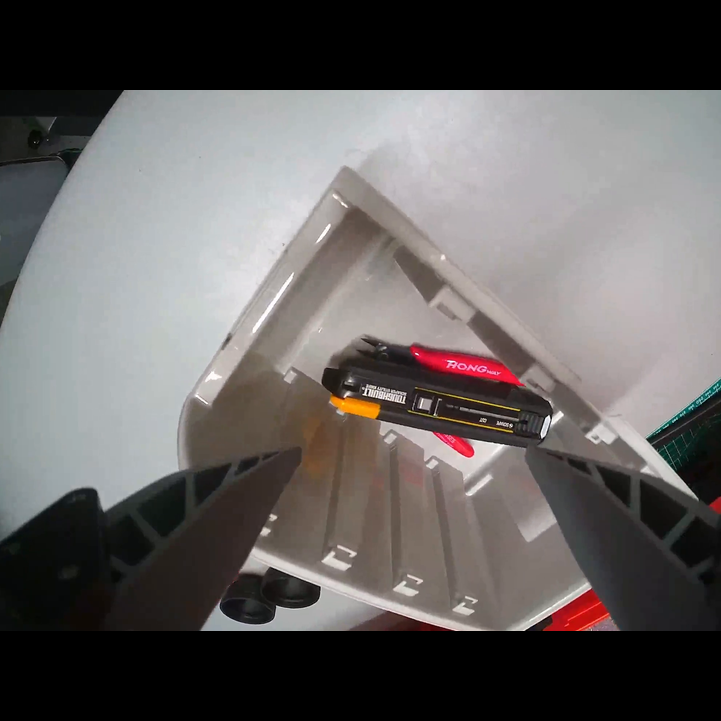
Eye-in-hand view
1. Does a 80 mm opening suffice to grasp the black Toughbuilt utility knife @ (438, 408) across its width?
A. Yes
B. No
A. Yes
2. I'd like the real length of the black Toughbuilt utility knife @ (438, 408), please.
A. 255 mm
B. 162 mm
B. 162 mm
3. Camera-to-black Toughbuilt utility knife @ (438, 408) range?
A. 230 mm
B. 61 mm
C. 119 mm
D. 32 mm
A. 230 mm
